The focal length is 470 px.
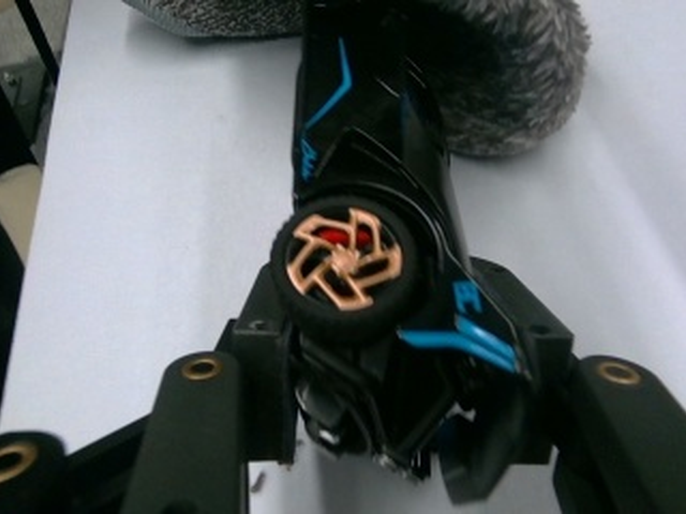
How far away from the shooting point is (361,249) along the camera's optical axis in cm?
6.2

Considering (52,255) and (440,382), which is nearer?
(440,382)

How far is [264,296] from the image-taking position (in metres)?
0.074

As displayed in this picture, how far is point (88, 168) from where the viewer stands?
0.553 ft

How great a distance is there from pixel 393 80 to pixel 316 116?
1.5 centimetres

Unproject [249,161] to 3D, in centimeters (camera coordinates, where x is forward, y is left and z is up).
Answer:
(16.7, 3.4, 3.4)

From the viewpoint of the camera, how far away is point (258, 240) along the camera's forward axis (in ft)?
0.492

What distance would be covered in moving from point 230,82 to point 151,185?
5.6 centimetres

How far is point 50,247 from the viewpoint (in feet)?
0.499

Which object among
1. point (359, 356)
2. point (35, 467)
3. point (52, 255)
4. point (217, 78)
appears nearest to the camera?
point (35, 467)

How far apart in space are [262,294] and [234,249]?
78 mm

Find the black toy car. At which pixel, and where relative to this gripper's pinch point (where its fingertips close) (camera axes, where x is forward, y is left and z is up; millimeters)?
(371, 159), offset (-44, 2, 21)

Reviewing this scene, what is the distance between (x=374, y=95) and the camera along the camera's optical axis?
0.074 meters

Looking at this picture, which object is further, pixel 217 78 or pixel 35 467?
pixel 217 78

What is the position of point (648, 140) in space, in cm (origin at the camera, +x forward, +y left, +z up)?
(16.4, -10.7, 4.1)

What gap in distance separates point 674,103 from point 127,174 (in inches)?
7.91

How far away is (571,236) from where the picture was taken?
0.479 feet

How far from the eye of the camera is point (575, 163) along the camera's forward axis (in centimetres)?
16.0
